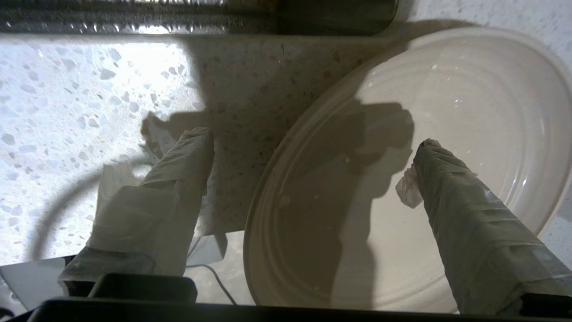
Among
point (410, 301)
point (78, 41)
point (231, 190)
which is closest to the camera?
point (78, 41)

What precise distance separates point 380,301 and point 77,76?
0.733 feet

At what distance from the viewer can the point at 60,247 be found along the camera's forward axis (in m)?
0.136

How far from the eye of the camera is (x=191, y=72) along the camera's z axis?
0.393 feet

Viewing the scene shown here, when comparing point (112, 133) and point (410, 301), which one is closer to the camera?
point (112, 133)

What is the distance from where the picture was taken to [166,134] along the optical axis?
0.128 metres

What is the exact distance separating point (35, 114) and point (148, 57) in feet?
0.161

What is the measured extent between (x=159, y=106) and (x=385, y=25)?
11.2 centimetres

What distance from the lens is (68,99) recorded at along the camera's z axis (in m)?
0.112

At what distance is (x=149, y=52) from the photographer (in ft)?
0.371

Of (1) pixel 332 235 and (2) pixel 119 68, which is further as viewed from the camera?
(1) pixel 332 235

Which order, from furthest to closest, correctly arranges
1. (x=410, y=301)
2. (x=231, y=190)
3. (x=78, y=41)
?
1. (x=410, y=301)
2. (x=231, y=190)
3. (x=78, y=41)

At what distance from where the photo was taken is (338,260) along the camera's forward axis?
0.184 meters

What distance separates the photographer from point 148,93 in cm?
11.9

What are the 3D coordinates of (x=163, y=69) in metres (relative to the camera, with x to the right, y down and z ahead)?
(-0.050, -0.037, 0.117)

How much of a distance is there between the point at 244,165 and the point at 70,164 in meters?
0.074

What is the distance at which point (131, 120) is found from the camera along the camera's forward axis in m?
0.122

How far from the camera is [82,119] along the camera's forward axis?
11.7 cm

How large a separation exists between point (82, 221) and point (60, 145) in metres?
0.038

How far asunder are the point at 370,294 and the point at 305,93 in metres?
0.154

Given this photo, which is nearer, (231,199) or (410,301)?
(231,199)

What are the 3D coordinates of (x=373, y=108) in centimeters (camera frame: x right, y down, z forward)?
(4.3, -2.6, 14.4)

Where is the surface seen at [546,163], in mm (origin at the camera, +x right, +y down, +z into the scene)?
(167, 2, 184)
